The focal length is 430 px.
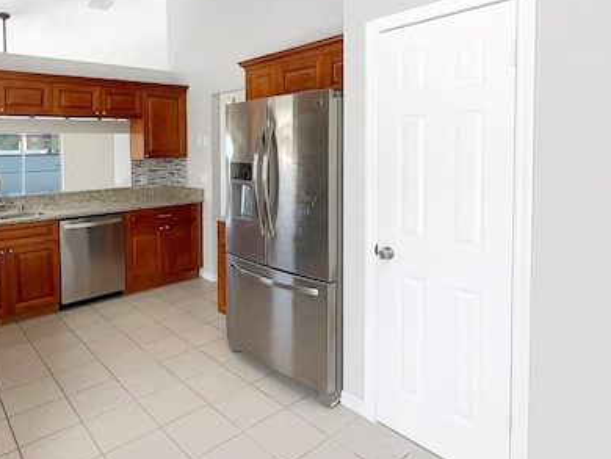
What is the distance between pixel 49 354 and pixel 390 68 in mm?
2899

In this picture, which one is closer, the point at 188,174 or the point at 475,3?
the point at 475,3

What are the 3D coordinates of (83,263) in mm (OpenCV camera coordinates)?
(-2007, 309, 3717)

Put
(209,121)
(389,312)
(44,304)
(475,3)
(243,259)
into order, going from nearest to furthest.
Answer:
(475,3)
(389,312)
(243,259)
(44,304)
(209,121)

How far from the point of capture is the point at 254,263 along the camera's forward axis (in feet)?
9.18

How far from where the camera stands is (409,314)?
7.56ft

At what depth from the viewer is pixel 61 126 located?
3.90 metres

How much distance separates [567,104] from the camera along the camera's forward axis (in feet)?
5.61

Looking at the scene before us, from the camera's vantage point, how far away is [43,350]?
9.85 feet

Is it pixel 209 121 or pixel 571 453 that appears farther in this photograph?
pixel 209 121

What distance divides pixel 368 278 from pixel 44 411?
1.93 meters

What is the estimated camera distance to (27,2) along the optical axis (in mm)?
3677

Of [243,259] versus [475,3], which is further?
[243,259]

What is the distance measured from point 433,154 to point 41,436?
2.37 m

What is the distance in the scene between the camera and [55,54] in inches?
212

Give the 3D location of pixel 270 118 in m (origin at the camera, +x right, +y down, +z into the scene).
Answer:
(-0.22, -0.68, 2.54)

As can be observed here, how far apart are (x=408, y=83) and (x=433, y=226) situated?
685 mm

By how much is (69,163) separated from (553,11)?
415cm

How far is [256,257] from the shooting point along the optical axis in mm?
2780

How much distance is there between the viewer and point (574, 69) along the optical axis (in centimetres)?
168

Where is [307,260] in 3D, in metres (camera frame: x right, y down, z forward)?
(-0.01, 0.17, 2.54)

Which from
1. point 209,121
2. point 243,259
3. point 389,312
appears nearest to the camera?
point 389,312

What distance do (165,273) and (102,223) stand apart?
2.94 feet
